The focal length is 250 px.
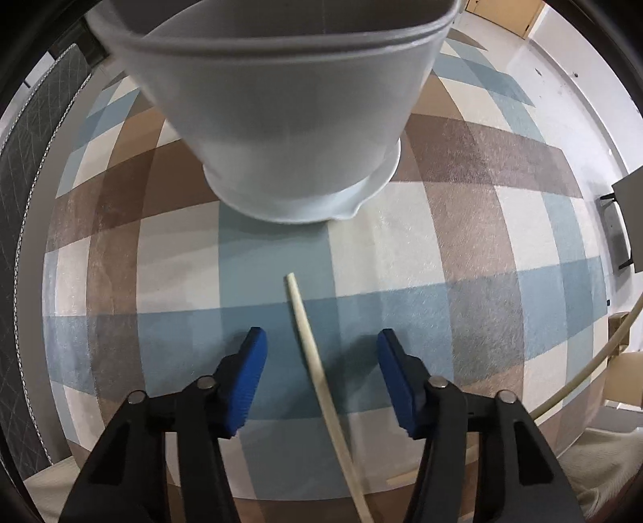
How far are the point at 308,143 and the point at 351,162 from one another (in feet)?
0.079

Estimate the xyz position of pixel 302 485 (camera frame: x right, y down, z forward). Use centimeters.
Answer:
(-1.1, 12.6, 10.9)

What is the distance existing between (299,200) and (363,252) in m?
0.046

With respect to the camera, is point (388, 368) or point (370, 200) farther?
point (370, 200)

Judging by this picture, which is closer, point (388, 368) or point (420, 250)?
point (388, 368)

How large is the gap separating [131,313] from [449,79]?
332 mm

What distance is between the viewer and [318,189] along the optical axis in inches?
3.83

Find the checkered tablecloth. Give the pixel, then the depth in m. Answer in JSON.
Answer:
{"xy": [461, 257], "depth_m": 0.131}

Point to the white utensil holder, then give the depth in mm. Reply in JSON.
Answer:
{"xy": [289, 133], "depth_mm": 57}

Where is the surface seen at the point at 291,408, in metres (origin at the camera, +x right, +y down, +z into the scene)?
(-0.015, 0.071, 0.118)

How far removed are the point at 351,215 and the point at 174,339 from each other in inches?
4.72

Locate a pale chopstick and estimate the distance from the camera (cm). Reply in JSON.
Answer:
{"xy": [309, 354], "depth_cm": 12.0}

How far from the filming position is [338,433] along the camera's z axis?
113 mm

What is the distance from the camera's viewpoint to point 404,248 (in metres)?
0.132

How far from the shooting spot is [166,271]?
129 millimetres

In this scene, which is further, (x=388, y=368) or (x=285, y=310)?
(x=285, y=310)

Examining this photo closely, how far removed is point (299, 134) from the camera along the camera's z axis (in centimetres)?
5.8

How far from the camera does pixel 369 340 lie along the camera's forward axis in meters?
0.124

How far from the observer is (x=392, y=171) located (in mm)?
122

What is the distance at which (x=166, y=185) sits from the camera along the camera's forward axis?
0.139 m
